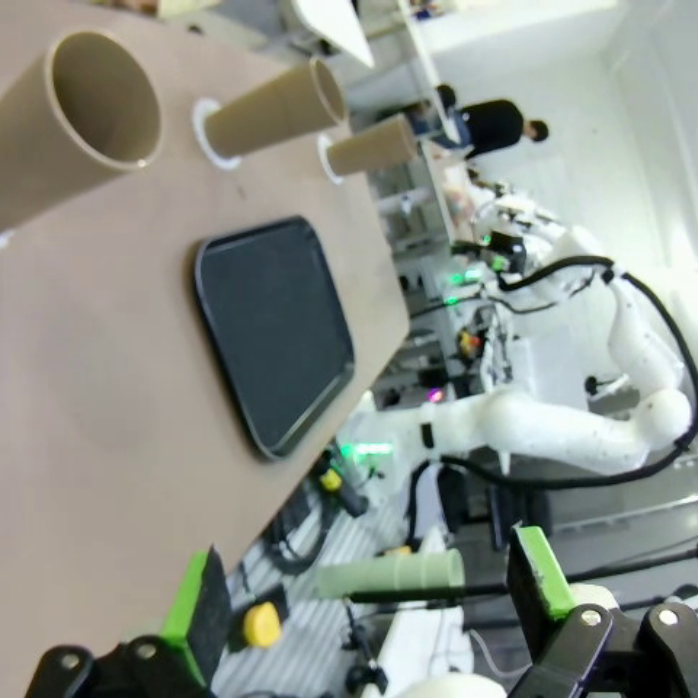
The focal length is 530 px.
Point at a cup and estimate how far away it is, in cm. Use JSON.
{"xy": [57, 141], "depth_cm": 21.1}
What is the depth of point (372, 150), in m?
0.896
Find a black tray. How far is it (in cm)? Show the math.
Location: (263, 284)
Edges: (245, 231), (310, 426)
Apparent size = √((310 - 245)² + (426 - 231)²) = 206 px
Physical size ≈ 25.7 cm
Depth = focal length × physical size / apparent size = 530 × 25.7 / 206 = 66.1 cm
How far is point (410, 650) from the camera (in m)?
1.080
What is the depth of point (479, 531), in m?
3.338
